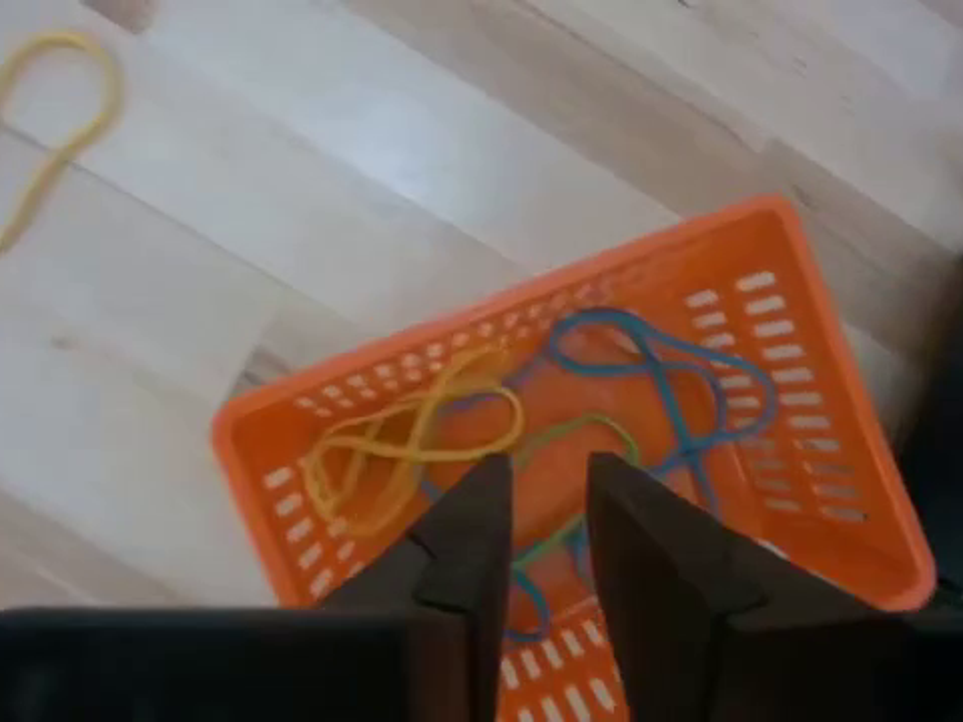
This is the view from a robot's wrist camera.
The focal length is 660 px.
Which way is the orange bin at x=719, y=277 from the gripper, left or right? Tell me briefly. Measured against the claw, the orange bin lies right.
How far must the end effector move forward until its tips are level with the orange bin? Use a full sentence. Ignoring sideways offset, the orange bin is ahead of the fingertips along the gripper's axis by 96 mm.
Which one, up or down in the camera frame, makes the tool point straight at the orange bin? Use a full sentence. In the gripper's camera frame, the direction toward the orange bin is up.
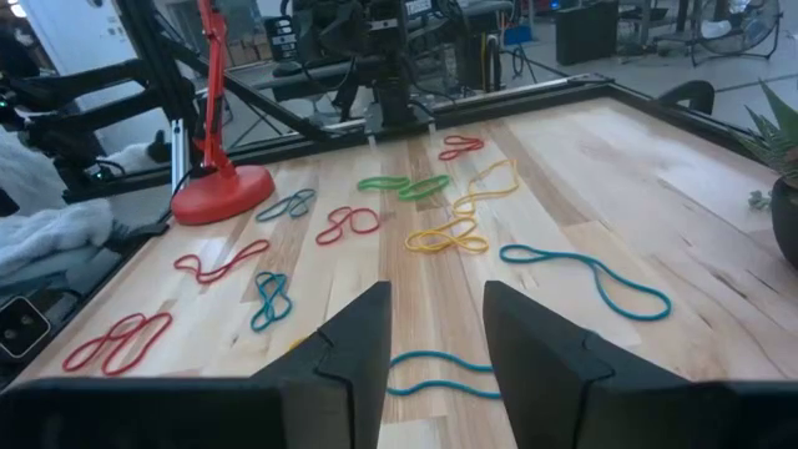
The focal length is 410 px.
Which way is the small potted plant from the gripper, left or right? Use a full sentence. Measured against the claw, the small potted plant lies right.
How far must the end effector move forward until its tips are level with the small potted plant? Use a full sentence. Ignoring sideways offset, the small potted plant is ahead of the fingertips along the gripper's axis by 190 mm.
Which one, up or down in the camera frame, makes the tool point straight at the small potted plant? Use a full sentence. In the gripper's camera frame, the direction toward the small potted plant is up.
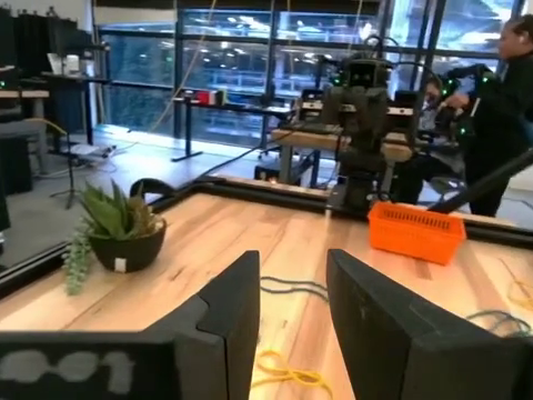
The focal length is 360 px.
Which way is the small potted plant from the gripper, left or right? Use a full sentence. Measured against the claw, the small potted plant lies left.
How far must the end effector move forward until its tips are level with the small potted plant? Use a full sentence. Ignoring sideways offset, the small potted plant is ahead of the fingertips along the gripper's axis by 305 mm.
